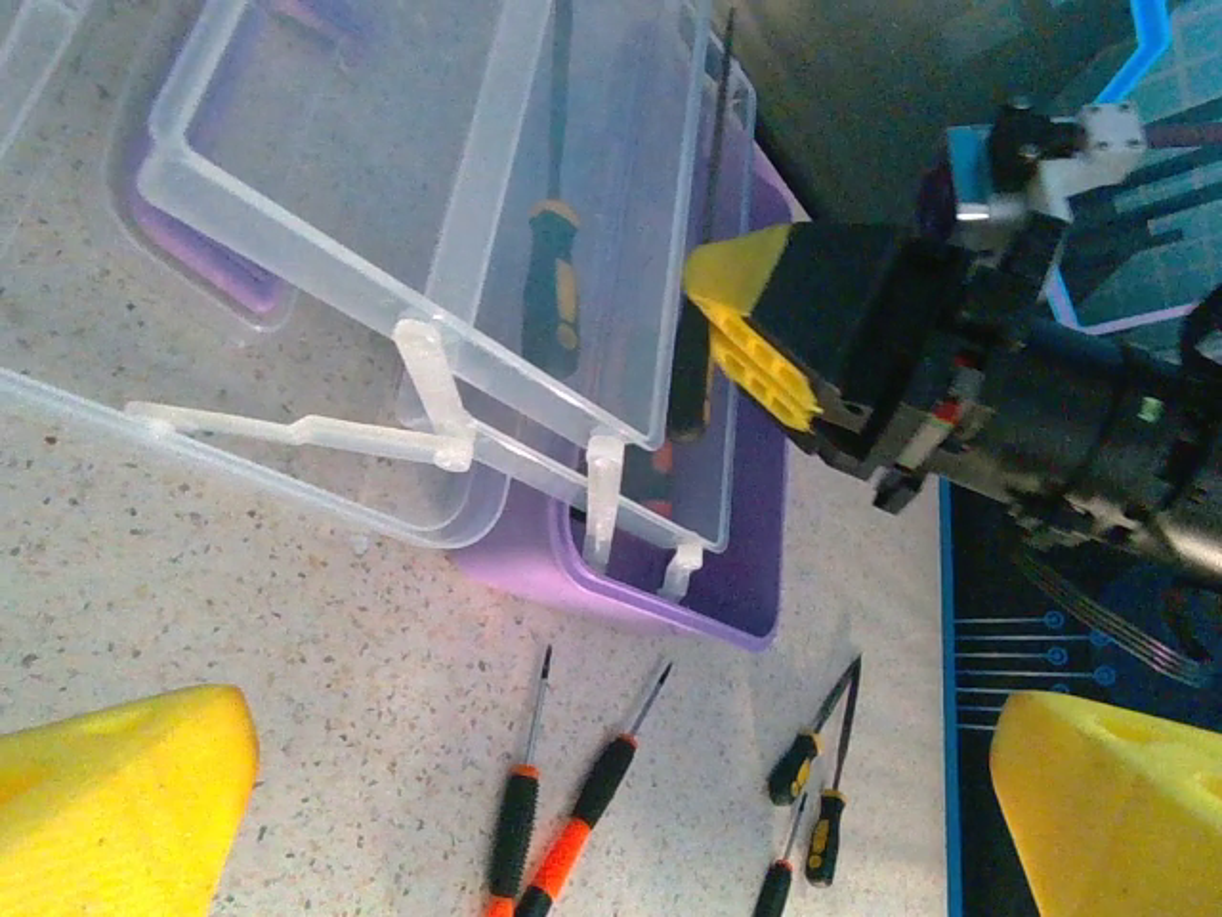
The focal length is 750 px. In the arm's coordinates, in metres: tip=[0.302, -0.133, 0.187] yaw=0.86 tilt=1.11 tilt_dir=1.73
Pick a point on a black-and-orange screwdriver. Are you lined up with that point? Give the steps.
Black-and-orange screwdriver: at (783, 877)
Where the gripper would land if lowered vertically: (107, 696)
Offset right in the image ≈ 0.358 m
Offset up in the image ≈ -0.106 m
Image right, in the arm's axes = (cos(yaw), sin(yaw)) = (cos(0.86), sin(0.86)) = (0.652, 0.758)
Image up, in the arm's axes = (-sin(yaw), cos(yaw)) = (-0.758, 0.652)
Move = offset right × image right + offset up × image up = 0.358 × (0.652, 0.758) + (-0.106) × (-0.758, 0.652) = (0.314, 0.202) m
Target = tip + move = (0.302, -0.133) + (0.314, 0.202) = (0.616, 0.069) m
Distance to move = √(0.314² + 0.202²) = 0.373 m
Lined up (within 0.02 m)? 0.373 ≥ 0.02, so no
